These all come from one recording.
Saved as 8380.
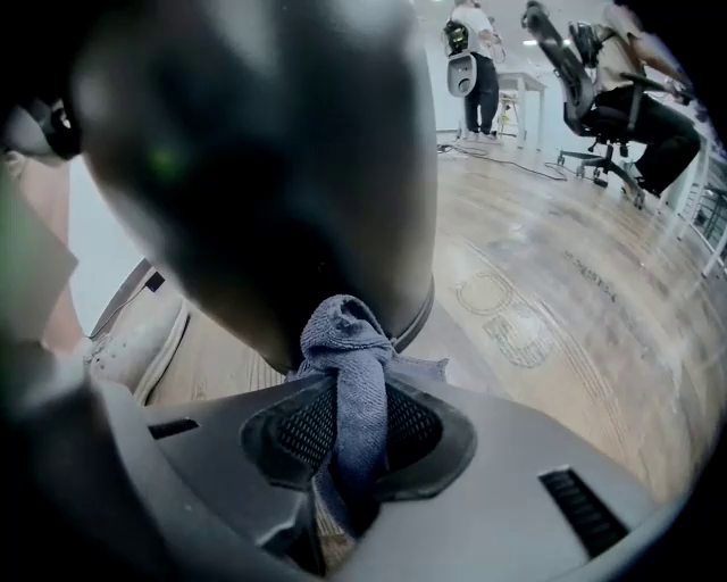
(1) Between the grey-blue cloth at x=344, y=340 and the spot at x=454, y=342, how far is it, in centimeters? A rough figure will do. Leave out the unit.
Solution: 10
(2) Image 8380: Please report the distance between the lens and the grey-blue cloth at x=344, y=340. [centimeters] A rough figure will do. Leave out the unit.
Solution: 9
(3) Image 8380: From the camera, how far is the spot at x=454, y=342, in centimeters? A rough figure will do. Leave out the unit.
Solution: 13
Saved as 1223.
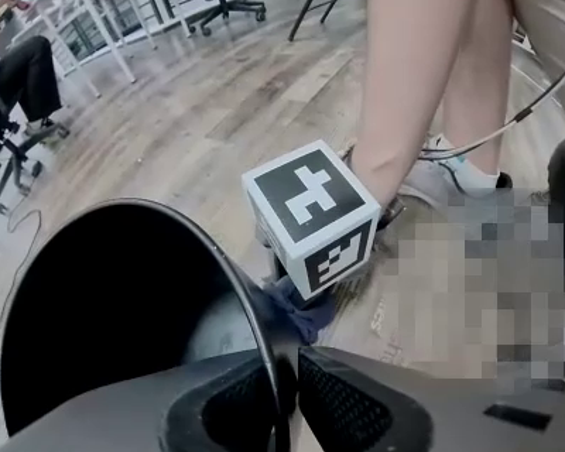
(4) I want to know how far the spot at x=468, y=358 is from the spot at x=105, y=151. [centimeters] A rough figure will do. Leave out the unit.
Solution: 115
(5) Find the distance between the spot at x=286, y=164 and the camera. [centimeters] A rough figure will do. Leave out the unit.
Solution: 14
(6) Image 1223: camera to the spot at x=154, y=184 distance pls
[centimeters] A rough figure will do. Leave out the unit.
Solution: 50
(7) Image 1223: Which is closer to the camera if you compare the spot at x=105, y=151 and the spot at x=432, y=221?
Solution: spot at x=432, y=221
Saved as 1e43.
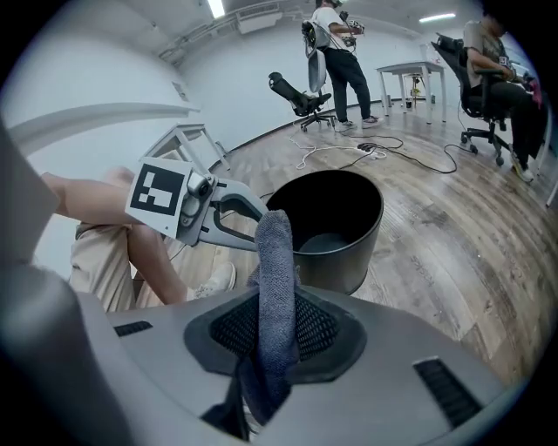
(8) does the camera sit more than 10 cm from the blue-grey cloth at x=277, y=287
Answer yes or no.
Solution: no
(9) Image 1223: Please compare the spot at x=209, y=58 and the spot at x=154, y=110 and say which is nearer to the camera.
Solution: spot at x=154, y=110
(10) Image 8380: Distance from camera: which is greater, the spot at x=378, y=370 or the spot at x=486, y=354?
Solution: spot at x=486, y=354
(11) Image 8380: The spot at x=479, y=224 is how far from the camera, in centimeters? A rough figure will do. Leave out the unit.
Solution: 23
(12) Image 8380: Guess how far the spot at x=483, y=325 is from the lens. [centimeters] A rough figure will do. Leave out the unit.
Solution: 13
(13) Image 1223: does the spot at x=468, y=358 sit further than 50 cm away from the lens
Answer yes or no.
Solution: no
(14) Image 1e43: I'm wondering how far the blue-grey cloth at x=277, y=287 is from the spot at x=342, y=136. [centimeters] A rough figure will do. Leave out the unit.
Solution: 159
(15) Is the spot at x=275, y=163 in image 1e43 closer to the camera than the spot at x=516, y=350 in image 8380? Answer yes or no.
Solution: no
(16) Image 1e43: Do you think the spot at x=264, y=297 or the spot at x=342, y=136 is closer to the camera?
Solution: spot at x=264, y=297
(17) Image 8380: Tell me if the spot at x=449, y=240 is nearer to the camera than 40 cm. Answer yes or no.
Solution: yes
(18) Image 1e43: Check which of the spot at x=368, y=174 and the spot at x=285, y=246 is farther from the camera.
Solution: spot at x=368, y=174
